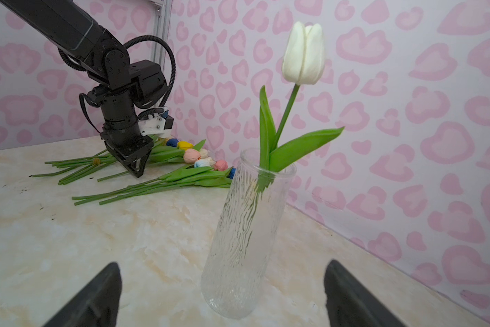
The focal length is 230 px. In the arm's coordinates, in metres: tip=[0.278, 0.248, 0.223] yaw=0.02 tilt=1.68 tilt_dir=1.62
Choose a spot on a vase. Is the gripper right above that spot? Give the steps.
Vase: pixel (236, 264)
Going straight down, the gripper lands: below the image
Offset right in the image: about 0.050 m
Offset up in the image: about 0.145 m
Image right, in the arm's axes = (cos(yaw), sin(yaw)) = (cos(0.02), sin(0.02)) = (1.000, 0.020)
Image up, in the arm's axes = (-sin(yaw), cos(yaw)) = (-0.020, 1.000)
Move = offset right * image right + offset up * image up = 0.050 * (1.000, 0.020) + 0.145 * (-0.020, 1.000) = (0.047, 0.146) m
New position = tip + move = (0.278, 0.248) + (0.047, 0.146) = (0.325, 0.394) m
Distance to move = sqrt(0.047^2 + 0.146^2) = 0.153 m
Lined up (within 0.02 m)? 0.153 >= 0.02, so no
